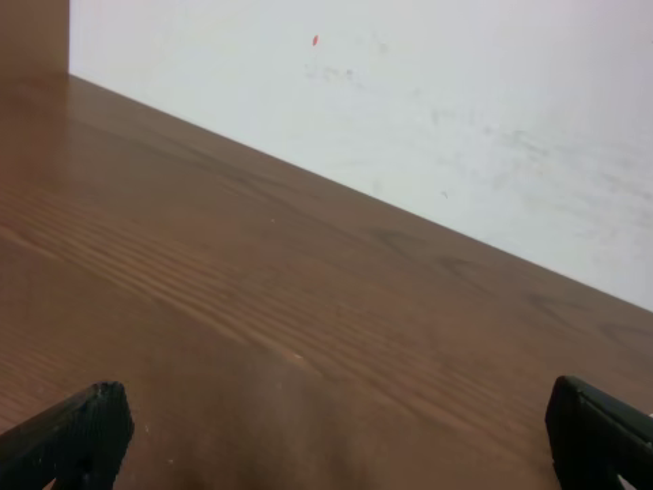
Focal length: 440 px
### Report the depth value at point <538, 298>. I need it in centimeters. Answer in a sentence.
Looking through the camera, point <538, 298> is about 53.2 centimetres away.

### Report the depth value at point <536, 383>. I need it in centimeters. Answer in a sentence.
Looking through the camera, point <536, 383> is about 39.6 centimetres away.

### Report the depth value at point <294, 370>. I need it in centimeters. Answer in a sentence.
Looking through the camera, point <294, 370> is about 32.2 centimetres away.

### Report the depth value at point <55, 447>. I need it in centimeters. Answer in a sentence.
Looking through the camera, point <55, 447> is about 7.1 centimetres away.

